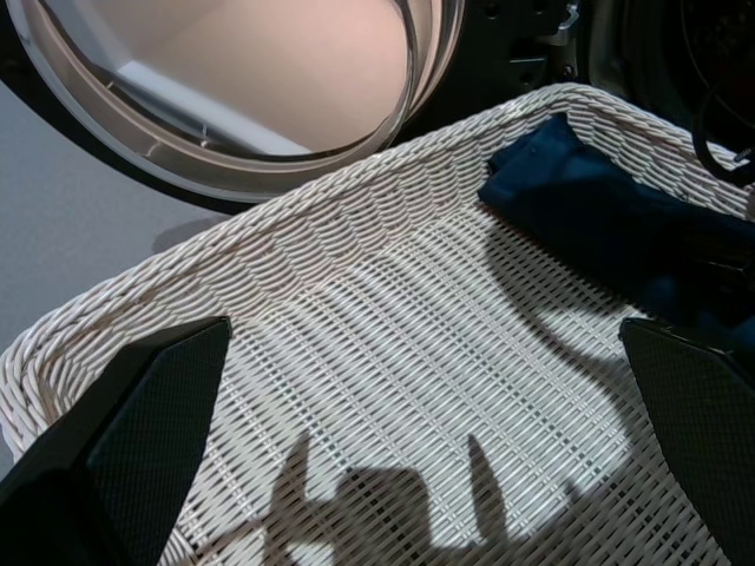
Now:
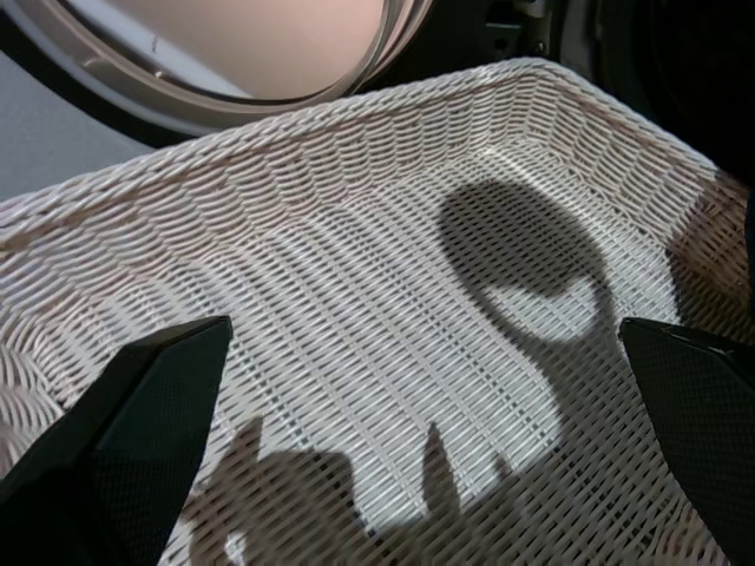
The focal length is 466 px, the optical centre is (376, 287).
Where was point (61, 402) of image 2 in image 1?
hidden
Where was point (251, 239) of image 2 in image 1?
[301, 294]
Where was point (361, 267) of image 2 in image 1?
[403, 307]
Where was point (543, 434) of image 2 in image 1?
[590, 463]
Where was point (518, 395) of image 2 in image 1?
[562, 424]
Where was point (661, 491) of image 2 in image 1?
hidden
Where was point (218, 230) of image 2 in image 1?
[271, 289]
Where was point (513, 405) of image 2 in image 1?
[558, 434]
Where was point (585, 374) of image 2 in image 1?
[633, 398]
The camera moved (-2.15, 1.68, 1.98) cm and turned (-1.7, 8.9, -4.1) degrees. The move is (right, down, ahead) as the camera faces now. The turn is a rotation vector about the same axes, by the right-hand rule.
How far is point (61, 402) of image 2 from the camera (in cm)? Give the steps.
In image 1: hidden, so can't triangulate
Estimated depth ≈ 20.4 cm
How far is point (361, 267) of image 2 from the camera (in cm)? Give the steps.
In image 1: (403, 307)
Lens distortion: small
Without the rotation = (403, 307) rotated by (1.7, -8.9, 4.1) degrees = (329, 292)
Parallax in x = 329 - 361 = -32 px
Pixels from centre = 329 - 376 = -47 px
Depth = (focal length · move right - pixels from centre · move ahead) / parallax = (466 · (-2.15) - (-47) · 1.98) / (-32) = (-1001.9 - (-93.06)) / (-32) = -908.84 / (-32) = 28.4 cm
